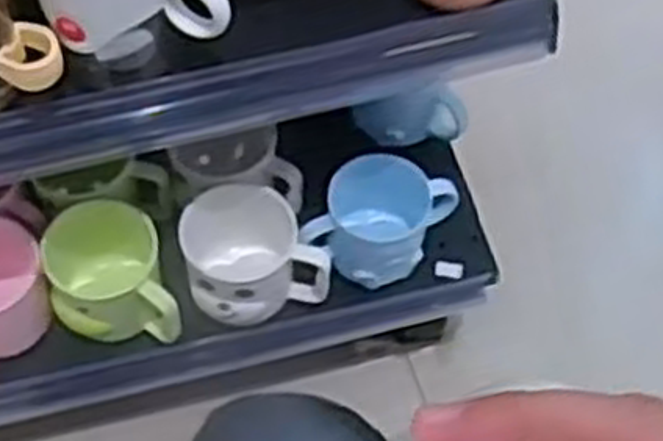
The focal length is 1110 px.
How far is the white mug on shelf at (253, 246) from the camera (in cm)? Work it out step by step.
Edge pixels: (182, 254), (330, 254)
True size ≈ 12.1 cm
Size in pixels = 330 - 182 = 148 px
Depth = focal length · true size / size in pixels = 1110 · 12.1 / 148 = 90.8 cm
